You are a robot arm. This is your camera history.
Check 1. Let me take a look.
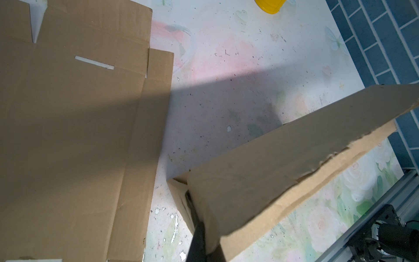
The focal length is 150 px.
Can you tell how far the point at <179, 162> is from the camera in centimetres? roughly 26.0 cm
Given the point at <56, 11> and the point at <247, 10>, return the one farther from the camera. the point at <247, 10>
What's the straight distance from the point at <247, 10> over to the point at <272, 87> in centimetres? roughly 20.5 cm
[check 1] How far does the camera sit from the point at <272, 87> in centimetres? roughly 36.2 cm
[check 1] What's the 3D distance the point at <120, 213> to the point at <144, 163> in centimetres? roughly 7.4 cm
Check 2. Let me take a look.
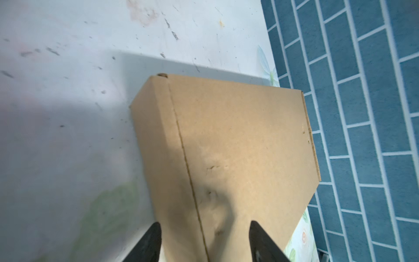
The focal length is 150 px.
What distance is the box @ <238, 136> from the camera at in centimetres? roughly 12.0 cm
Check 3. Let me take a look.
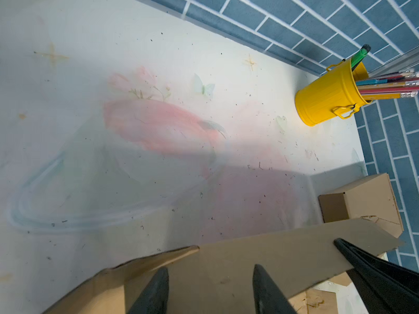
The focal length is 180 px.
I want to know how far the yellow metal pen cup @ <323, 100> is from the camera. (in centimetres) roughly 39.2 cm
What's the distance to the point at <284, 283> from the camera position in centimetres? roughly 11.7 cm
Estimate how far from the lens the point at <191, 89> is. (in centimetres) roughly 30.0 cm
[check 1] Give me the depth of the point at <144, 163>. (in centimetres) roughly 24.0 cm
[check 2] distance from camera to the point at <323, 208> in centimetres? roughly 39.6 cm
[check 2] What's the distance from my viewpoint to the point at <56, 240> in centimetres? roughly 8.4 cm
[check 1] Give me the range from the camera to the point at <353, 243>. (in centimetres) roughly 34.0 cm
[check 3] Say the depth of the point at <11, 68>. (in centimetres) roughly 19.2 cm
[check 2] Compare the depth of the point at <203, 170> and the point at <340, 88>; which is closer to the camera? the point at <203, 170>
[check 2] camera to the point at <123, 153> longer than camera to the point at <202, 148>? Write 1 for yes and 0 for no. 1
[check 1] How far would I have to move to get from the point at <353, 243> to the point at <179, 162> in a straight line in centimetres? roughly 44.0 cm
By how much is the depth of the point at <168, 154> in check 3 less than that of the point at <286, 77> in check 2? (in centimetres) 14.9 cm
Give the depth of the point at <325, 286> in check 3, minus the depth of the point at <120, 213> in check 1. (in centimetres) 13.0 cm
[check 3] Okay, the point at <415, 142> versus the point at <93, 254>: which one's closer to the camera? the point at <93, 254>
